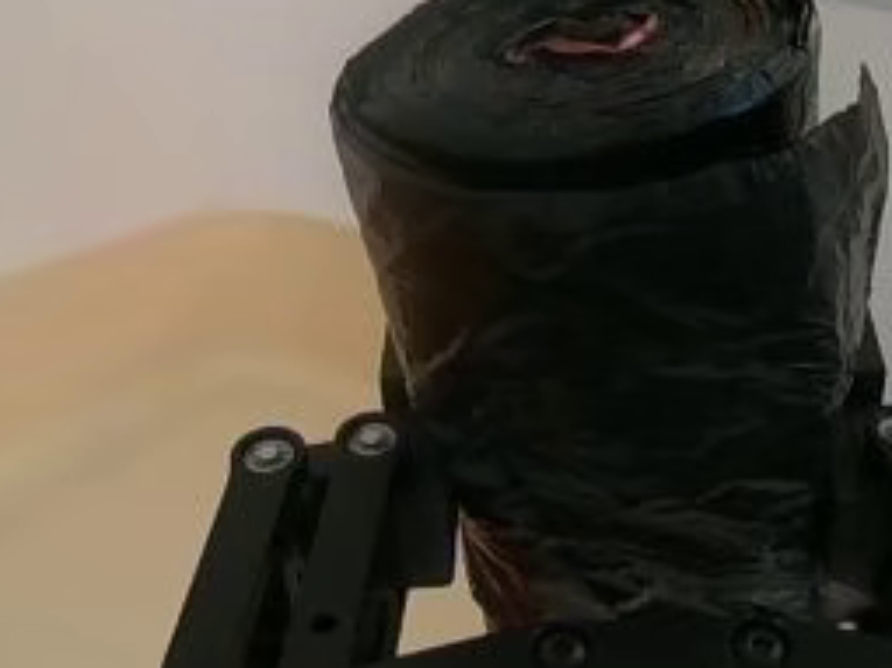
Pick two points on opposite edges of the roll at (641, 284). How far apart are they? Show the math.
True span ≈ 5.5 cm
Edges: (380, 291), (869, 279)
Apparent span = √((869 - 380)² + (291 - 279)²) = 489 px
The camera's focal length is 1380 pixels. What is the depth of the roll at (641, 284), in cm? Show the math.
Distance = focal length · true span / apparent span = 1380 · 5.5 / 489 = 15.5 cm
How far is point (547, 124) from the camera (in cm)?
14.5
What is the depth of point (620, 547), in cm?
15.9
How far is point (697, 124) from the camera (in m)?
0.143
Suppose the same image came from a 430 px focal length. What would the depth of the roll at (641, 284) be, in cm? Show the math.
Distance = focal length · true span / apparent span = 430 · 5.5 / 489 = 4.8 cm
